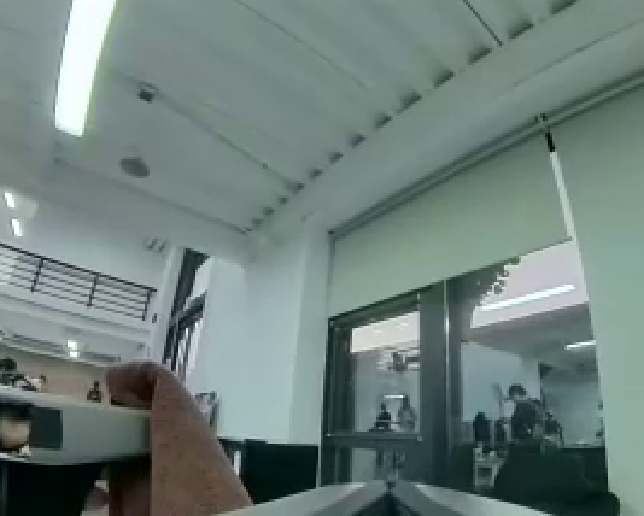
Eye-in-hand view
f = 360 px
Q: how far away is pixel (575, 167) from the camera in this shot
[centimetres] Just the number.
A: 137.9
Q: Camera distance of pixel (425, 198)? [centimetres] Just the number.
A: 216.7
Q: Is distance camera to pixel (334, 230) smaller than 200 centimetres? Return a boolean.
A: false
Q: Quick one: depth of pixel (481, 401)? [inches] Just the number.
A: 61.3
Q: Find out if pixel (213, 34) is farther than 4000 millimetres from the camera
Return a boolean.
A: false
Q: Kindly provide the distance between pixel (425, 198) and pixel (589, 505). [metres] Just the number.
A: 1.809
